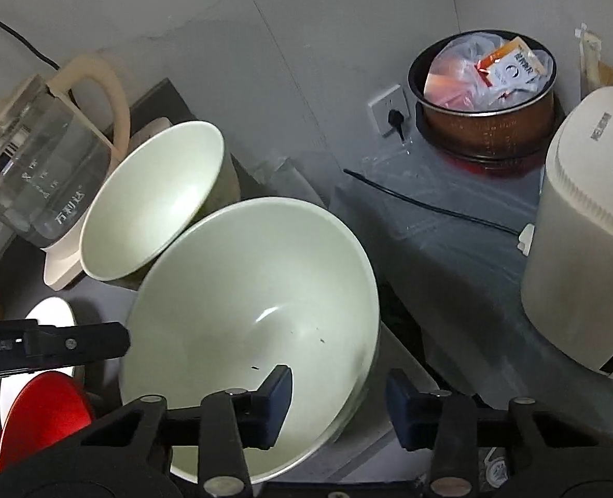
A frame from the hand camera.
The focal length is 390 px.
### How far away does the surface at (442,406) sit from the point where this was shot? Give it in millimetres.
86 mm

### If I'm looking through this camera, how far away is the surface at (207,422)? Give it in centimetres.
7.7 cm

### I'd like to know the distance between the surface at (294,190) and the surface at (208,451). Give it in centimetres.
63.2 cm

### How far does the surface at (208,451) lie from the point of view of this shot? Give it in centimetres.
6.5 cm

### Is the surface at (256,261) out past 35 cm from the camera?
No

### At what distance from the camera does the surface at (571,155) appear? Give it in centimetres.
23.3 cm

